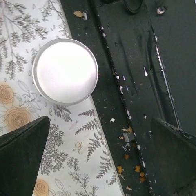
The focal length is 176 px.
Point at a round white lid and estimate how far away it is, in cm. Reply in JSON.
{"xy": [65, 71], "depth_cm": 23.3}
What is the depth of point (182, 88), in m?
0.23
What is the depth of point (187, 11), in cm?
21.3
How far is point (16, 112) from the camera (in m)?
0.25
